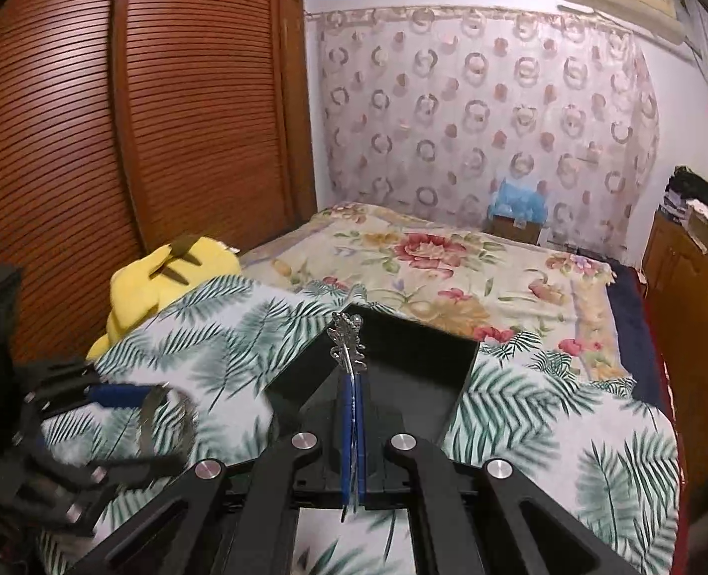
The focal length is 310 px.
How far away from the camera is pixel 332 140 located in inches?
83.95

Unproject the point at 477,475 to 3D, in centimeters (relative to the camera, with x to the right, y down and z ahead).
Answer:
(3.3, 5.0, 6.5)

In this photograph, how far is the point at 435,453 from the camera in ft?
0.234

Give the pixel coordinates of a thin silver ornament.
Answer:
[347,340]

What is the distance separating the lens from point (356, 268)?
1.041 meters

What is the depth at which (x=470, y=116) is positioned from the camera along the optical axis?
1.616 meters

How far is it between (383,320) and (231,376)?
168mm

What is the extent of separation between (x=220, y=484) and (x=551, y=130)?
2088 millimetres

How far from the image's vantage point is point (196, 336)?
0.351 metres

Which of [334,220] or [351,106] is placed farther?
[351,106]

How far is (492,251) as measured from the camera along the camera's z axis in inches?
44.33

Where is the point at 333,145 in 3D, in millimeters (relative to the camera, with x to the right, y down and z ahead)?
(-151, -1080, 2150)

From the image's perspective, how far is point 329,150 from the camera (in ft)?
7.190

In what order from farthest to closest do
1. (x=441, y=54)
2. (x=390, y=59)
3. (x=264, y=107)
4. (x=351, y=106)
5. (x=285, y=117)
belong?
(x=351, y=106), (x=390, y=59), (x=441, y=54), (x=285, y=117), (x=264, y=107)

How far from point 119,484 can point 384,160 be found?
2211mm

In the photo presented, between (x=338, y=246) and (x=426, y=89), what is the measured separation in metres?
1.335

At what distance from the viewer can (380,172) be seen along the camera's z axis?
209.9cm

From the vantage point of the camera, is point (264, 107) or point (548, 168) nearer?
point (264, 107)
